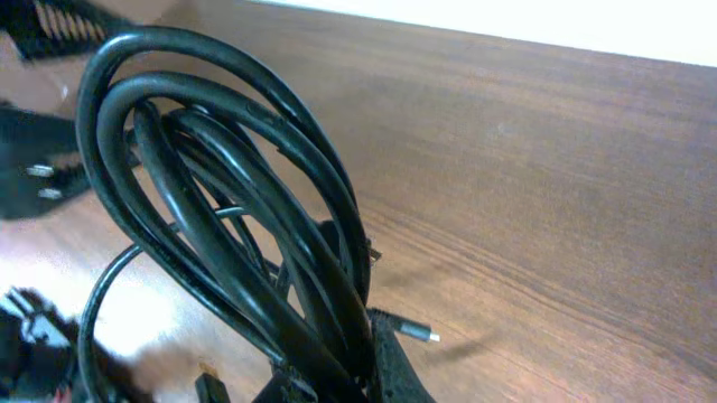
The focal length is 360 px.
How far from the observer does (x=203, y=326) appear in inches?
18.48

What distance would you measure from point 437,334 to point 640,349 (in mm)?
196

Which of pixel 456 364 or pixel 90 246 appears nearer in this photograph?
pixel 456 364

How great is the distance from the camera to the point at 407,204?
0.496 metres

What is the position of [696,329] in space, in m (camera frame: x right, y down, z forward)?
(0.334, 0.126, 0.354)

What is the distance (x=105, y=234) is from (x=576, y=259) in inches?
26.82

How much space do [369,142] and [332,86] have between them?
0.156 meters

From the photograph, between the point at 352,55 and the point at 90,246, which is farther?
the point at 352,55

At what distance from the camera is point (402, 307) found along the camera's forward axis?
427 millimetres

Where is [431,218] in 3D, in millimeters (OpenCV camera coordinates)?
(100, 23, 477)

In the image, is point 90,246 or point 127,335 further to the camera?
point 90,246

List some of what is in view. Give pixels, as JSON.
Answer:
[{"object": "small silver-tipped plug", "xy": [420, 334]}, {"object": "looped cables", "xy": [319, 274]}]

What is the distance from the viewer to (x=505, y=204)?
465 millimetres

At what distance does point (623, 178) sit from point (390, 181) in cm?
29.2

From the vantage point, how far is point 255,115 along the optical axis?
88 mm

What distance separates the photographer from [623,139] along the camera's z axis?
475 millimetres

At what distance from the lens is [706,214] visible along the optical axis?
1.330 ft

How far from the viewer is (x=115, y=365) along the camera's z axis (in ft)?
1.535
